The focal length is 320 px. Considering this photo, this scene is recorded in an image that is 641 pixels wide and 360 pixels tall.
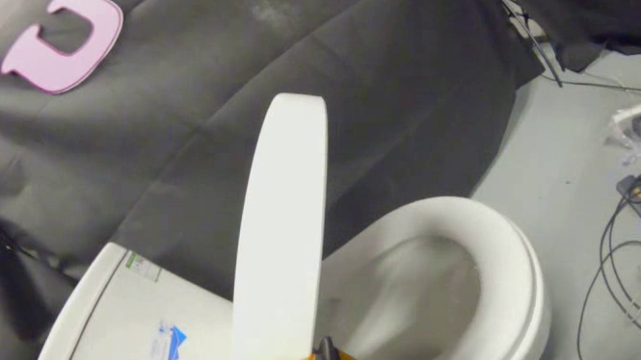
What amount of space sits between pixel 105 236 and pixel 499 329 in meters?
0.755

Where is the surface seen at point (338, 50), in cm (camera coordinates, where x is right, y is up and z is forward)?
(3.7, 32.7, 63.6)

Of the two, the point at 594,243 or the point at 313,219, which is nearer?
the point at 313,219

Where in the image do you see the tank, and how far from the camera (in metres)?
(129,347), 0.290 metres

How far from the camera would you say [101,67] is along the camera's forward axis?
512 millimetres

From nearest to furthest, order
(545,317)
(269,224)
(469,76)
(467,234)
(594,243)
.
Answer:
1. (269,224)
2. (545,317)
3. (467,234)
4. (594,243)
5. (469,76)

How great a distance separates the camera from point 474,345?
20.9 cm

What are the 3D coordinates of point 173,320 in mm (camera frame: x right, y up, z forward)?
(-217, -223, 380)

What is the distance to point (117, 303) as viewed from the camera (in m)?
0.336

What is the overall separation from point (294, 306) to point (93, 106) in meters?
0.675

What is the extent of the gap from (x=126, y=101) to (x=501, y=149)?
101.6cm

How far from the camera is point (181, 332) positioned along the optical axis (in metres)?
0.369

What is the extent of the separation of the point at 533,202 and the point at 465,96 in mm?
367

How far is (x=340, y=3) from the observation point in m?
0.607

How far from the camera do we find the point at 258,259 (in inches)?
5.10

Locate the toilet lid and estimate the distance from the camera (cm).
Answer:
[280,242], 13.3 cm

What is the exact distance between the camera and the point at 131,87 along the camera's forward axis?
0.547 m

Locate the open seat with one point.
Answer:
(476,300)

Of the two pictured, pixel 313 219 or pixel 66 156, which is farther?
pixel 66 156

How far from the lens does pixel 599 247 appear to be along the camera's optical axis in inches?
18.99
